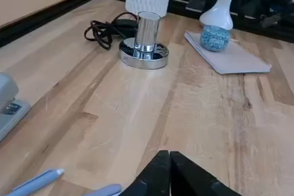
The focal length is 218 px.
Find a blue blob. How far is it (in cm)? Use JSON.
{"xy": [215, 37], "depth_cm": 46.1}
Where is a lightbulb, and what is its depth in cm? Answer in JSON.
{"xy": [220, 11], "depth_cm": 47.6}
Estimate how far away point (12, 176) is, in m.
0.213
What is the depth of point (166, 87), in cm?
36.5
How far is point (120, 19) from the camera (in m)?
0.479
